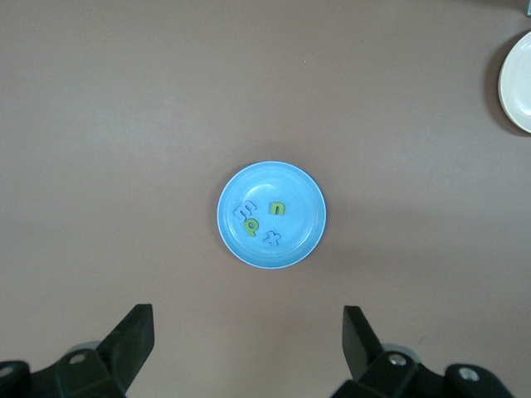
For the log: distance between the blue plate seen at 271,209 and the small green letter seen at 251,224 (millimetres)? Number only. 47
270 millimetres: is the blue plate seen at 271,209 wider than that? No
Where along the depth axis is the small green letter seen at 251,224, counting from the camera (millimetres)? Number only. 608
